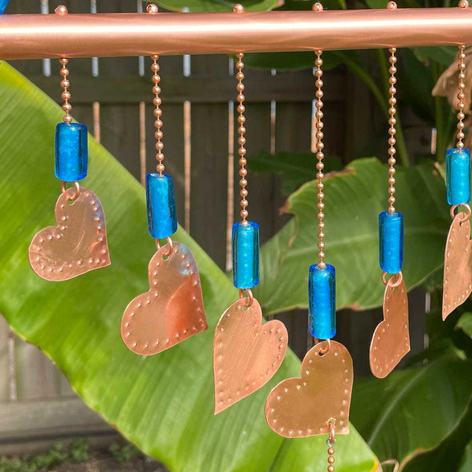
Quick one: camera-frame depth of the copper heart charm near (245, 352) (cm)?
around 48.6 cm
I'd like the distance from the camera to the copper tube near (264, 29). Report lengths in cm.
around 45.5 cm
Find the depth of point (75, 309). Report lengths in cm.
around 61.5 cm
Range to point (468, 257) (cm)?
around 51.5 cm
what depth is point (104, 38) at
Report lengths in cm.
around 44.4 cm
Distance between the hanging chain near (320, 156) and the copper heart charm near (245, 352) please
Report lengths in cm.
around 8.5 cm
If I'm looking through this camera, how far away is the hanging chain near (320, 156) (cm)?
around 47.3 cm
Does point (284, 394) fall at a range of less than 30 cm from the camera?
no
